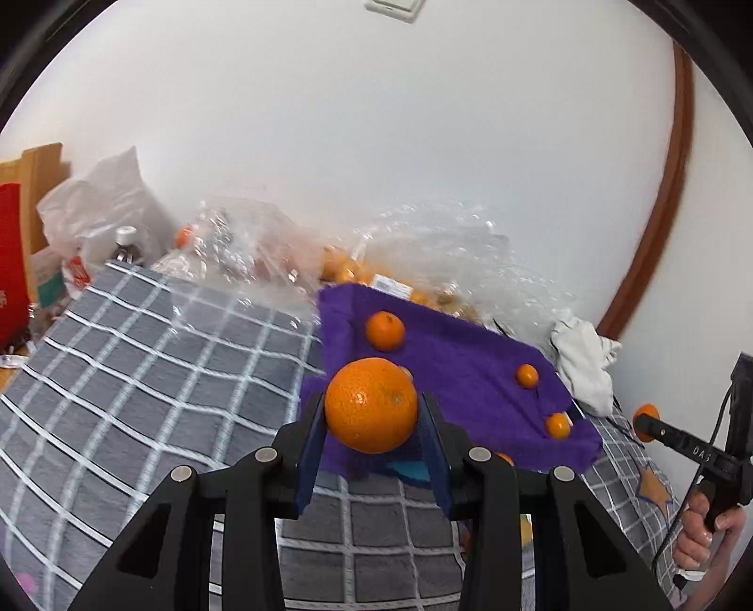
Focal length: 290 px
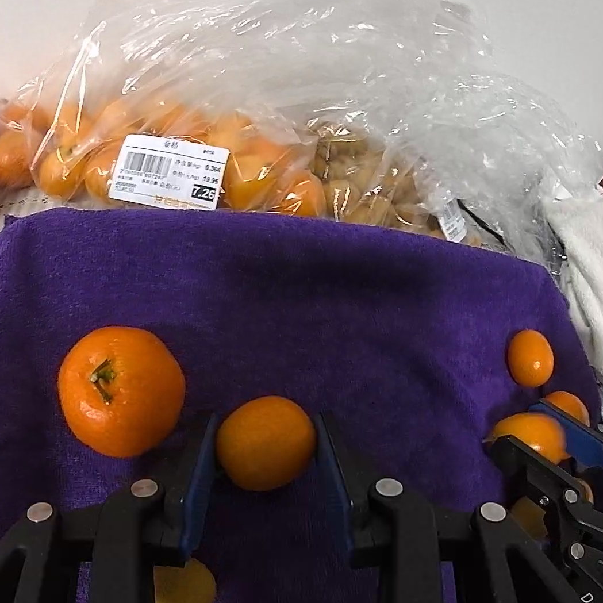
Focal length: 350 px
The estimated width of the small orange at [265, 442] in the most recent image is 1.3 inches.
